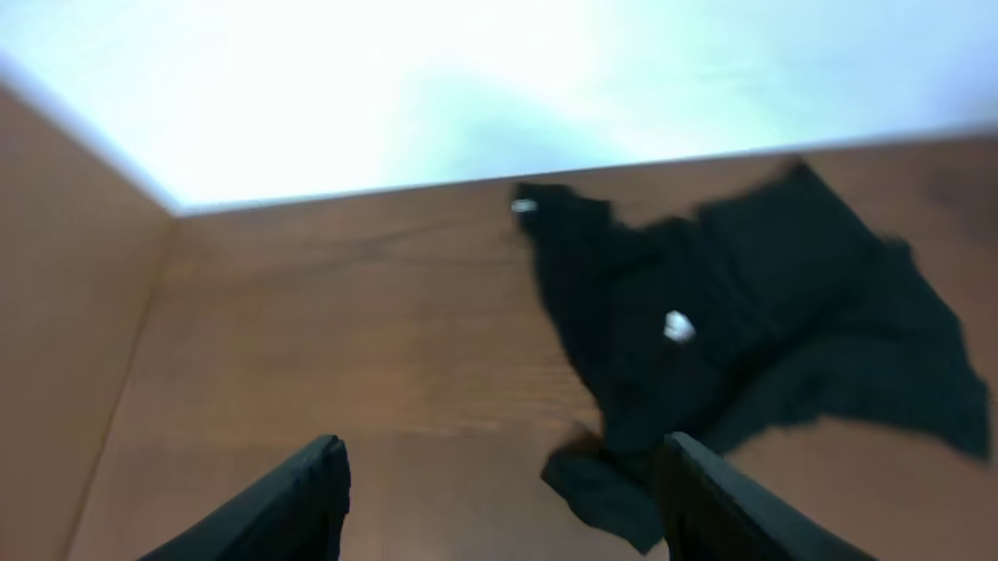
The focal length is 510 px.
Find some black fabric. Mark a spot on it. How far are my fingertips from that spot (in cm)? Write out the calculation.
Where the fingertips would meet: pixel (497, 459), depth: about 9.5 cm
Black fabric: pixel (830, 337), depth: about 55.3 cm
Forward = object depth - fingertip depth = 55.3 - 9.5 = 45.8 cm
Right of the fingertips: about 36.2 cm
Down from the fingertips: about 2.9 cm
Straight-line distance = sqrt(forward^2 + right^2 + down^2) = sqrt(45.8^2 + 36.2^2 + 2.9^2) = 58.5 cm
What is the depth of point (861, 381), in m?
0.538
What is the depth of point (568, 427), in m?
0.564
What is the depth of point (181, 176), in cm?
71.4
